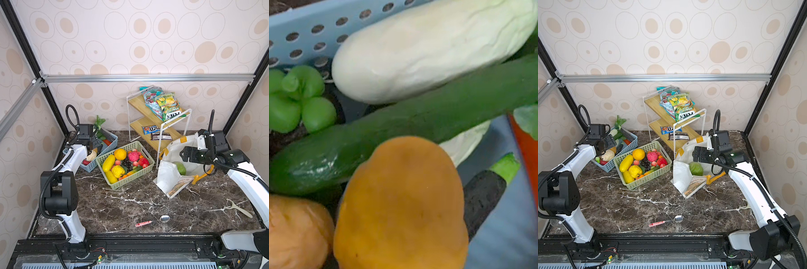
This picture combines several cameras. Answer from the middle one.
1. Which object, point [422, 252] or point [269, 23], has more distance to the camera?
Point [269, 23]
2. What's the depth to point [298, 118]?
~20.9 centimetres
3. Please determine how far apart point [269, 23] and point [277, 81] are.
~2.9 centimetres
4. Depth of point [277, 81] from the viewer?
~21.2 centimetres
